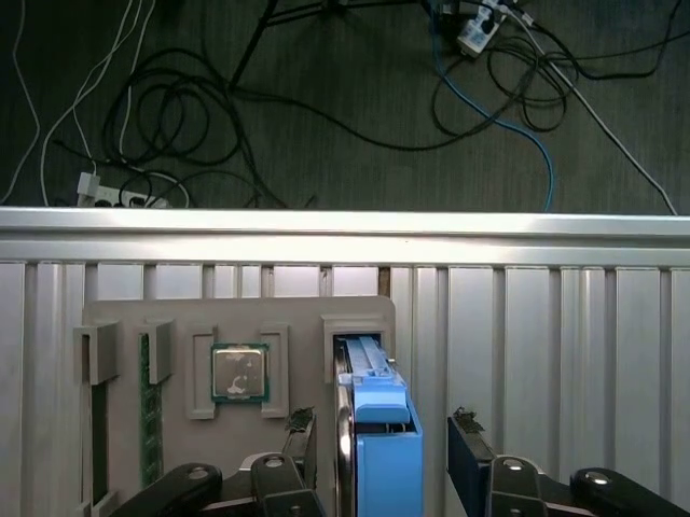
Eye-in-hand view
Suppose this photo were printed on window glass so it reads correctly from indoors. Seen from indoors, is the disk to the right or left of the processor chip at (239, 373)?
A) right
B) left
A) right
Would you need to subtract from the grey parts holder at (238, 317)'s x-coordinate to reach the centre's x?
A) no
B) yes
A) no
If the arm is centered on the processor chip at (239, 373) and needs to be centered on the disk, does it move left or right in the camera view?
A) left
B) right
B) right
